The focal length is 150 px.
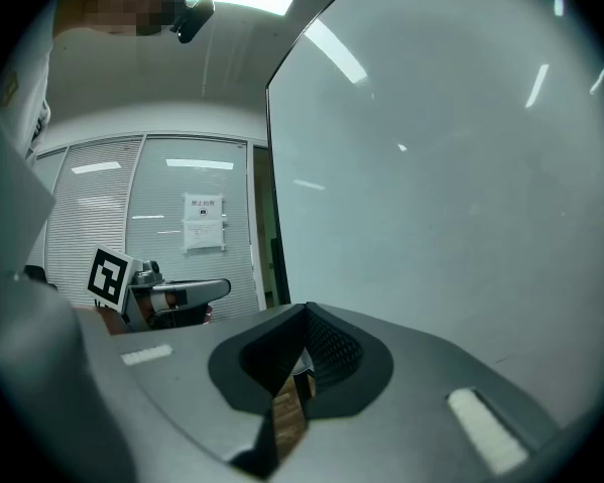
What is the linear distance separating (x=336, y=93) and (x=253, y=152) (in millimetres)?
1576

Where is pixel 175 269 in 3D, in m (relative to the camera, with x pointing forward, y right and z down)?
(0.999, -0.986, 0.229)

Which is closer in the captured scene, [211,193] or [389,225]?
[389,225]

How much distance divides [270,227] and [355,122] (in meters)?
1.360

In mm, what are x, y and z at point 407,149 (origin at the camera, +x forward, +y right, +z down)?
(117, 105, -91)

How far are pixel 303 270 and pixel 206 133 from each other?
172.3 cm

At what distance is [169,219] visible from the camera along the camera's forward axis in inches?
39.67

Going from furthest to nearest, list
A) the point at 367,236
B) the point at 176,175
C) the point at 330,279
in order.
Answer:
the point at 176,175, the point at 330,279, the point at 367,236

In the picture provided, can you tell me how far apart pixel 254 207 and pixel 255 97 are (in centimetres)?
158.8

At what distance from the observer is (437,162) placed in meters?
0.097

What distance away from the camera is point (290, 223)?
0.305 metres

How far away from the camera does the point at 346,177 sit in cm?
18.5

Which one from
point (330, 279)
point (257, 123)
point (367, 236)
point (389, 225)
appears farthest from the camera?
point (257, 123)

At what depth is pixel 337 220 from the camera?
8.08 inches

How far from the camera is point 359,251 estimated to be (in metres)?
0.180

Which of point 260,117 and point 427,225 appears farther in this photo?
point 260,117

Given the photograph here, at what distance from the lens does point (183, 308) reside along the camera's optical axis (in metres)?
0.151

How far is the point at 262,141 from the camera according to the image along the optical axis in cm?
147.5

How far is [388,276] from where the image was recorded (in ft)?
0.493

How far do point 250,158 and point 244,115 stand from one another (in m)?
0.659

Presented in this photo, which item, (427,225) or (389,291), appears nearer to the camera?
(427,225)

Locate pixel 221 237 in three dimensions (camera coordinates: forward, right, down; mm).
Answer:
(1203, -679, -30)

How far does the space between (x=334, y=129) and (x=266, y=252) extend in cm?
132.0
